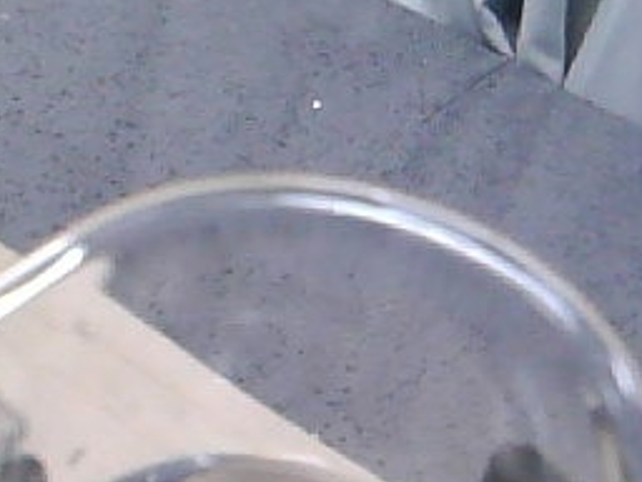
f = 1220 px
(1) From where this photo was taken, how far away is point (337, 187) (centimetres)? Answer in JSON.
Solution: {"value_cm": 9.5}
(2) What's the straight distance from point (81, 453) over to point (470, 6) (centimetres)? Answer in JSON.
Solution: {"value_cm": 52.5}
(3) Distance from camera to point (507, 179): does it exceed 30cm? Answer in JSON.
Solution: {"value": true}
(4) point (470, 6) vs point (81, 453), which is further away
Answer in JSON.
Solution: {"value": "point (470, 6)"}
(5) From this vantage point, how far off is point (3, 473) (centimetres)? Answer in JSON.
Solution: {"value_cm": 9.5}
